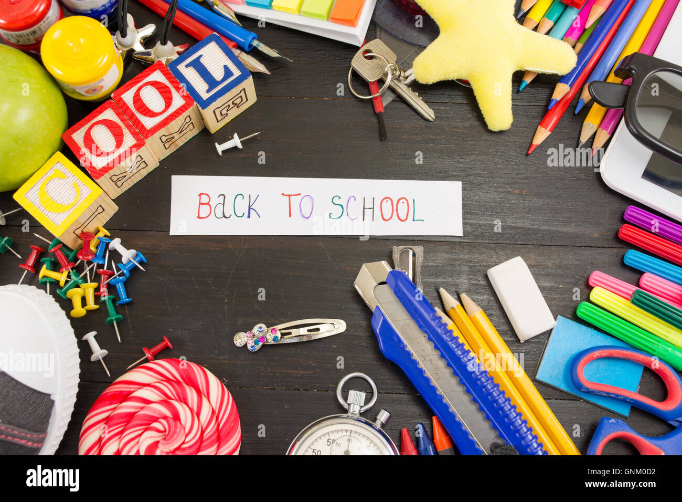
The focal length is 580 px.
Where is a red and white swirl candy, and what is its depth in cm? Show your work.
Pixel: (163, 414)
Endpoints: (85, 419), (235, 408)
Apparent size = sqrt((235 - 85)^2 + (419 - 408)^2) = 150 px
Real size: about 6.0 cm
Depth = focal length * real size / apparent size = 580 * 6.0 / 150 = 23.2 cm
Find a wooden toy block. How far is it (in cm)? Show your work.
Pixel: (65, 201)
Endpoints: (30, 177), (104, 224)
Apparent size = sqrt((104 - 30)^2 + (224 - 177)^2) = 88 px
Real size: about 3.7 cm
Depth = focal length * real size / apparent size = 580 * 3.7 / 88 = 24.4 cm
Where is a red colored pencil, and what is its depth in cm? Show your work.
Pixel: (574, 90)
Endpoints: (528, 154), (627, 9)
Apparent size = sqrt((627 - 528)^2 + (154 - 9)^2) = 176 px
Real size: about 8.2 cm
Depth = focal length * real size / apparent size = 580 * 8.2 / 176 = 27.0 cm
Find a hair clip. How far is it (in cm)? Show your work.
Pixel: (290, 333)
Endpoints: (235, 341), (344, 324)
Apparent size = sqrt((344 - 235)^2 + (341 - 324)^2) = 110 px
Real size: about 4.8 cm
Depth = focal length * real size / apparent size = 580 * 4.8 / 110 = 25.3 cm
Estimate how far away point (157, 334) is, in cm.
25.6
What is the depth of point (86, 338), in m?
0.25
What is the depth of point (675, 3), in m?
0.27
